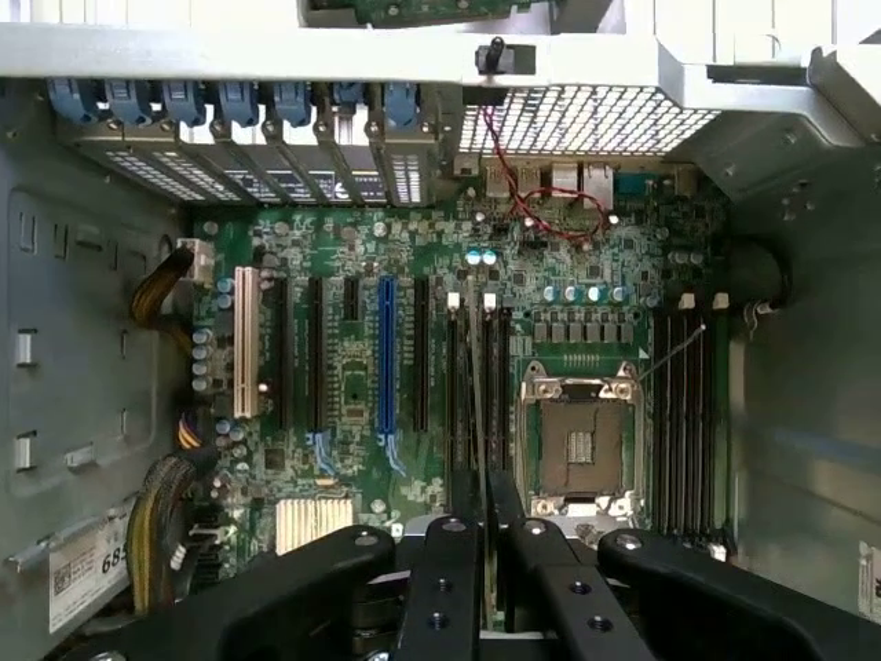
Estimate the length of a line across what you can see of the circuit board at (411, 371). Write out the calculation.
Actual size ≈ 27.5 cm
Endpoints: (198, 394), (652, 346)
Apparent size = sqrt((652 - 198)^2 + (394 - 346)^2) = 457 px
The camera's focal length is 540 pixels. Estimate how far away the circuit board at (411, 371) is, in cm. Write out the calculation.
Depth = focal length * actual size / apparent size = 540 * 27.5 / 457 = 32.5 cm
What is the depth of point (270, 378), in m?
0.323
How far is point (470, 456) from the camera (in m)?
0.325
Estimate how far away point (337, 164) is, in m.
0.245
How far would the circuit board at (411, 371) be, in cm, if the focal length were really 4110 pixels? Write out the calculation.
Depth = focal length * actual size / apparent size = 4110 * 27.5 / 457 = 247.3 cm
